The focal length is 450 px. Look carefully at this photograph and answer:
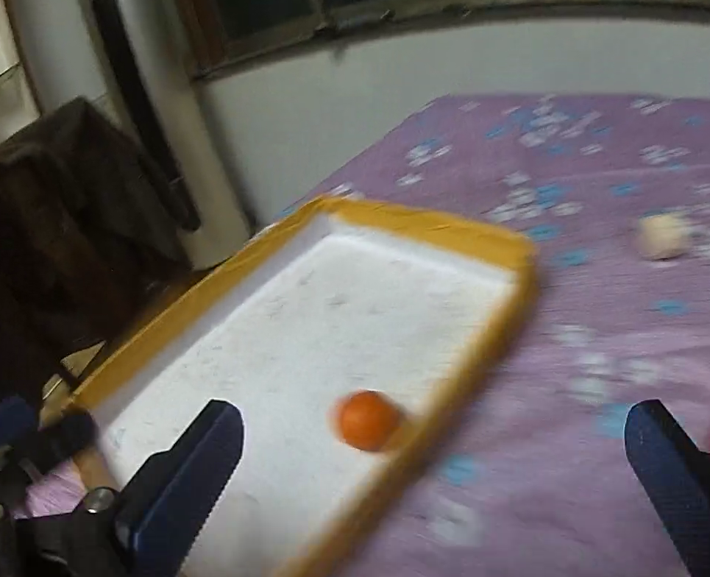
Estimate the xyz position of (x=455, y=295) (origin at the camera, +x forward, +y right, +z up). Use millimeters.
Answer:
(325, 73, -5)

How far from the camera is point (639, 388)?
0.213 metres

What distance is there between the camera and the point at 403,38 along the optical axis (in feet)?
4.197

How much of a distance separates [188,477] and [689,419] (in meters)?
0.235

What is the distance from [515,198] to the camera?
0.410 meters

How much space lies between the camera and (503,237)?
0.301 m

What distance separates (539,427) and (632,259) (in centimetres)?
16.4

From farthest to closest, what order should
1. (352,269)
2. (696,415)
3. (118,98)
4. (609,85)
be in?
(118,98), (609,85), (352,269), (696,415)

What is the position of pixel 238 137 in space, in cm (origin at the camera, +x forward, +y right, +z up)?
(196.4, -55.3, 68.3)

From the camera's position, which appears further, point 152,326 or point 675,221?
point 152,326

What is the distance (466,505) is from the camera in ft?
0.661

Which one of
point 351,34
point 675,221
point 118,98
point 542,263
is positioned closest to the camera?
point 675,221

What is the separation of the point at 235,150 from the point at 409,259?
1.886 meters

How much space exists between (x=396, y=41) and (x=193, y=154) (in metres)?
0.966

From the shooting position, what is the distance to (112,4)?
129.9 cm

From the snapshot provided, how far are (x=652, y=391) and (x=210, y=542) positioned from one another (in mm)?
266

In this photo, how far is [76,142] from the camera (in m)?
0.815

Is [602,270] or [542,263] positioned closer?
[602,270]

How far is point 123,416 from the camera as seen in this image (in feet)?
1.046

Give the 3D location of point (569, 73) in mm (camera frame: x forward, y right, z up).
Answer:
(1071, 587, 615)

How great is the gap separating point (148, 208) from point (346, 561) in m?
0.977

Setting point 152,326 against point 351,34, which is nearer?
point 152,326

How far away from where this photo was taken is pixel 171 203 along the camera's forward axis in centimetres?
105.8
